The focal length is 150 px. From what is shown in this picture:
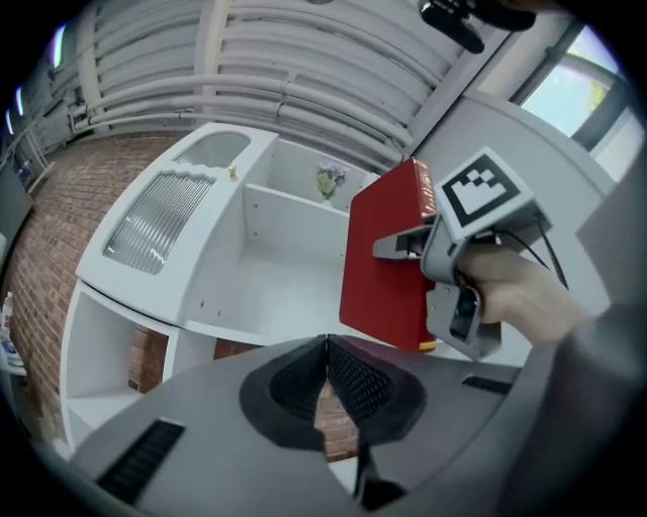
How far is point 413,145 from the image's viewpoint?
102.6cm

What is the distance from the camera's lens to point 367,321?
216mm

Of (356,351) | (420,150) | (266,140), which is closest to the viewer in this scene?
(356,351)

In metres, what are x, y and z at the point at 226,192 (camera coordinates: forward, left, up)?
(0.276, 0.204, 0.140)

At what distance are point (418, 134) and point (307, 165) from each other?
1.138 meters

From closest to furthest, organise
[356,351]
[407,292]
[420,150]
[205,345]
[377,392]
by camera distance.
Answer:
1. [377,392]
2. [356,351]
3. [407,292]
4. [205,345]
5. [420,150]

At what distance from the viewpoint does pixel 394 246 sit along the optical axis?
0.177 meters

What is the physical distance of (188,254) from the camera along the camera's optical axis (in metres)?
0.198

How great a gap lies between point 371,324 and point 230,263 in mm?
377

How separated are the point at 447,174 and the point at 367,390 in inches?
51.11

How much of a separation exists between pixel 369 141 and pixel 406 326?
1240mm

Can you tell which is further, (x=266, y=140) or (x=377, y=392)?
(x=266, y=140)

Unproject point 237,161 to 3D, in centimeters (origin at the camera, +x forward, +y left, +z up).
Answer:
(33.0, 22.8, 25.7)

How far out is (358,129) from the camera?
43.27 inches

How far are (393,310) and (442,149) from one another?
138.0cm

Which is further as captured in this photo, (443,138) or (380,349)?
(443,138)

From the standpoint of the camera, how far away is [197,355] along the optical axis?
217 millimetres

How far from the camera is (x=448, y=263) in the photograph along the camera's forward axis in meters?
0.104

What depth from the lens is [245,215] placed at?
406mm

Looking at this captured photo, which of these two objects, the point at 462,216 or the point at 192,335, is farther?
the point at 192,335

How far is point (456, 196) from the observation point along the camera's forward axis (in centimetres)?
10.0

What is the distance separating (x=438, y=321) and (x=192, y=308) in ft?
1.084

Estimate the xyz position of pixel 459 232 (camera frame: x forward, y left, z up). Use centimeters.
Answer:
(9.5, -10.5, 2.0)
